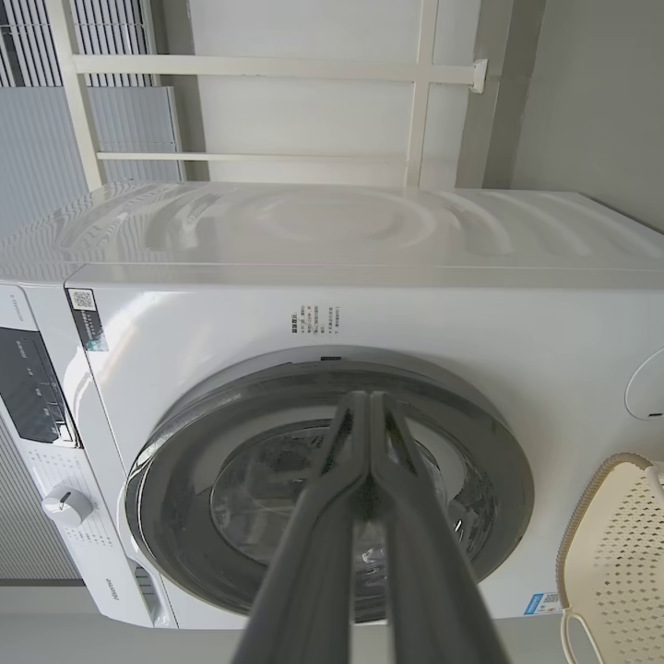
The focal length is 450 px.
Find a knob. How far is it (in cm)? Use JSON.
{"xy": [68, 504], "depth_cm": 51.2}
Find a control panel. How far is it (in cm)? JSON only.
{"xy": [19, 378], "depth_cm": 44.1}
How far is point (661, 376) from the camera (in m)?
0.470
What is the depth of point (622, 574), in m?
0.585
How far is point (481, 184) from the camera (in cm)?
107.7
